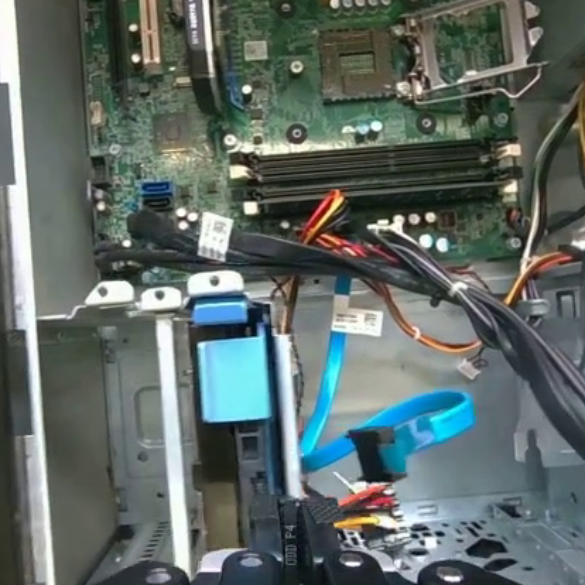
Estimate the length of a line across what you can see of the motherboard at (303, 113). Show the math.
True size: about 24.4 cm
Edges: (88, 113), (512, 113)
Size in the image = 512 - 88 = 424 px
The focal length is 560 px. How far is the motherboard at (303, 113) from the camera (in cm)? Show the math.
Depth = focal length * true size / size in the image = 560 * 24.4 / 424 = 32.2 cm
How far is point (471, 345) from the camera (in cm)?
31.2
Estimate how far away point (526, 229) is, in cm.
31.5
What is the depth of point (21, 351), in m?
0.168
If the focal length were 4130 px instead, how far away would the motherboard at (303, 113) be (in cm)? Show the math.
Depth = focal length * true size / size in the image = 4130 * 24.4 / 424 = 237.7 cm
